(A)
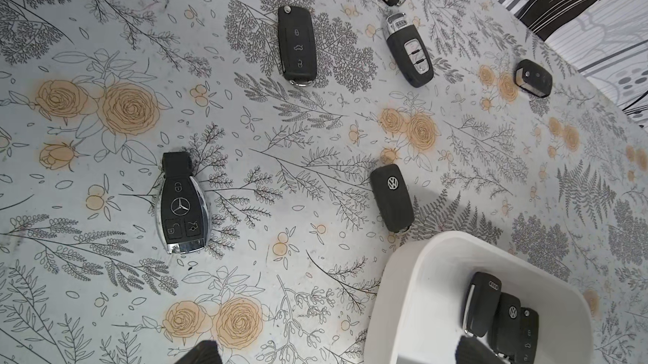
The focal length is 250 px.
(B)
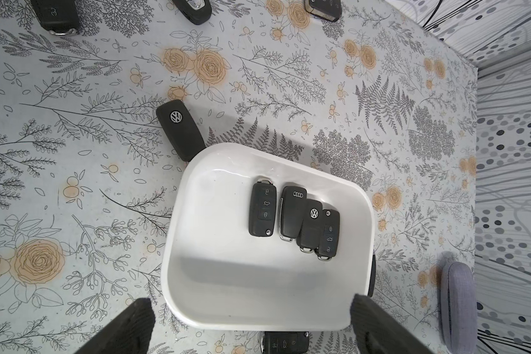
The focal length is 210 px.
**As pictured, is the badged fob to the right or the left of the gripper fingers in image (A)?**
Right.

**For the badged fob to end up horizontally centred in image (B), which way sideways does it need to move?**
Right.

